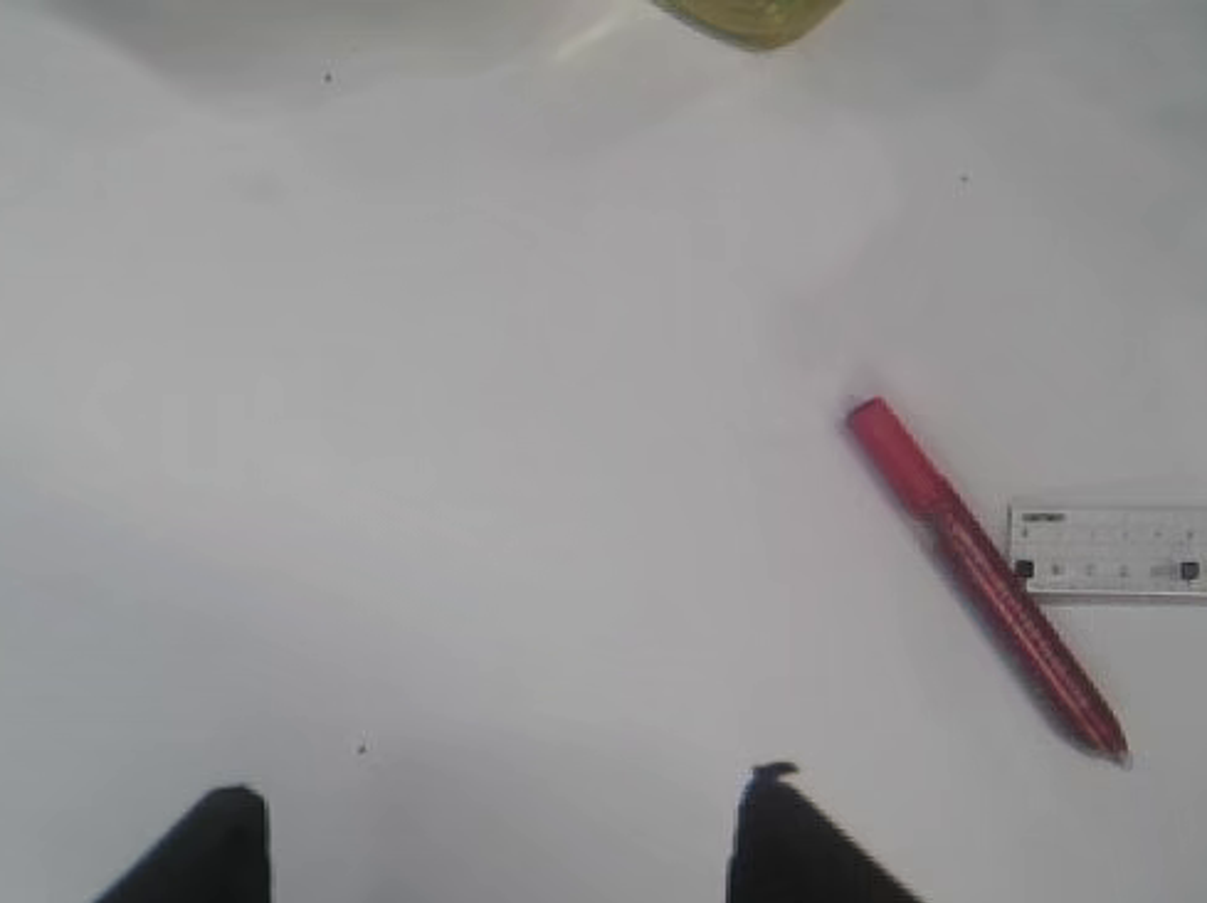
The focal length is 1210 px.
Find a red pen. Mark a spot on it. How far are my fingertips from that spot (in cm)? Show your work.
Where the fingertips would meet: at (502, 872), depth ≈ 12.0 cm
Red pen: at (963, 548), depth ≈ 34.1 cm
Forward = object depth − fingertip depth = 34.1 − 12.0 = 22.1 cm
Right of the fingertips ≈ 13.3 cm
Down from the fingertips ≈ -3.3 cm
Straight-line distance = √(forward² + right² + down²) = √(22.1² + 13.3² + (-3.3)²) = 26.0 cm
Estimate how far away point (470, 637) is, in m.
0.323
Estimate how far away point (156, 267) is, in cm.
30.8
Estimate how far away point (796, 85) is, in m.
0.339
